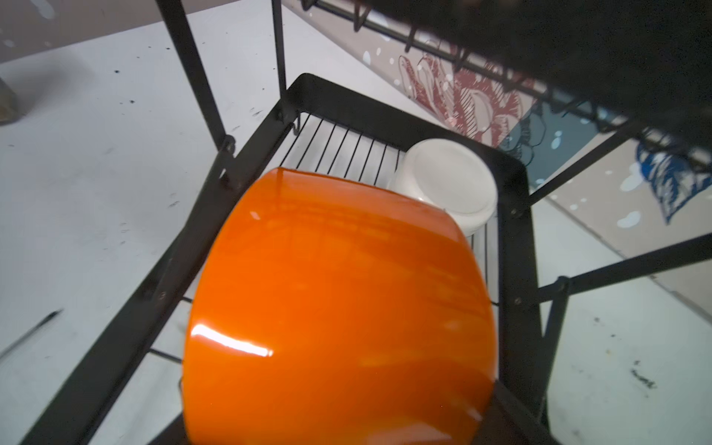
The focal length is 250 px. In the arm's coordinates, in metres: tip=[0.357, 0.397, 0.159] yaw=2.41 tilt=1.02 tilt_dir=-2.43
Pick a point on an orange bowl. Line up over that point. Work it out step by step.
Orange bowl: pixel (339, 345)
Going straight down, the gripper lands at: (351, 361)
Offset right in the picture ≈ -0.012 m
Offset up in the picture ≈ 0.001 m
Picture right, in the arm's axes = (cos(yaw), sin(yaw)) = (cos(2.41), sin(2.41)) = (-0.744, 0.668)
Picture up, in the arm's axes = (-sin(yaw), cos(yaw)) = (-0.668, -0.744)
Move = offset right · picture right + offset up · picture up = -0.012 · (-0.744, 0.668) + 0.001 · (-0.668, -0.744) = (0.008, -0.009) m
New position = tip + move = (0.357, 0.397) + (0.008, -0.009) = (0.365, 0.388) m
Distance to move = √(0.008² + (-0.009)²) = 0.012 m
Lined up before the move (within 0.02 m)? 0.012 < 0.02, so yes
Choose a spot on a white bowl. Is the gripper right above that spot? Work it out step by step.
White bowl: pixel (443, 175)
Going straight down, the gripper lands at: (351, 361)
Offset right in the picture ≈ 0.105 m
Offset up in the picture ≈ 0.153 m
Picture right, in the arm's axes = (cos(yaw), sin(yaw)) = (cos(2.41), sin(2.41)) = (-0.744, 0.668)
Picture up, in the arm's axes = (-sin(yaw), cos(yaw)) = (-0.668, -0.744)
Move = offset right · picture right + offset up · picture up = 0.105 · (-0.744, 0.668) + 0.153 · (-0.668, -0.744) = (-0.180, -0.044) m
New position = tip + move = (0.357, 0.397) + (-0.180, -0.044) = (0.177, 0.353) m
Distance to move = √((-0.180)² + (-0.044)²) = 0.185 m
Lined up (within 0.02 m)? 0.185 ≥ 0.02, so no
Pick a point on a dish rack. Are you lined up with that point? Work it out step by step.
Dish rack: pixel (317, 105)
Going straight down, the gripper lands at: (351, 361)
Offset right in the picture ≈ -0.022 m
Offset up in the picture ≈ 0.268 m
Picture right, in the arm's axes = (cos(yaw), sin(yaw)) = (cos(2.41), sin(2.41)) = (-0.744, 0.668)
Picture up, in the arm's axes = (-sin(yaw), cos(yaw)) = (-0.668, -0.744)
Move = offset right · picture right + offset up · picture up = -0.022 · (-0.744, 0.668) + 0.268 · (-0.668, -0.744) = (-0.163, -0.214) m
New position = tip + move = (0.357, 0.397) + (-0.163, -0.214) = (0.194, 0.183) m
Distance to move = √((-0.163)² + (-0.214)²) = 0.269 m
Lined up (within 0.02 m)? 0.269 ≥ 0.02, so no
